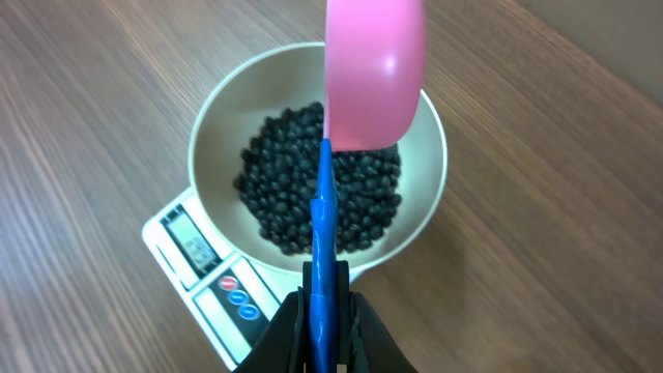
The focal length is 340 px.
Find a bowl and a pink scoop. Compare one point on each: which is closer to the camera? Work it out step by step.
Bowl: pixel (275, 83), depth: about 26.5 cm
Pink scoop: pixel (376, 27), depth: about 10.3 cm
Comparison: 10.3 < 26.5
Answer: pink scoop
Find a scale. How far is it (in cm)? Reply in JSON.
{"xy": [233, 291], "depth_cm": 26.9}
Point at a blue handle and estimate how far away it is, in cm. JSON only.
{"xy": [323, 311], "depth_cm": 7.9}
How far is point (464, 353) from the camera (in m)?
0.27
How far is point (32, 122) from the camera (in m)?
0.35
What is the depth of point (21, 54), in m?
0.38
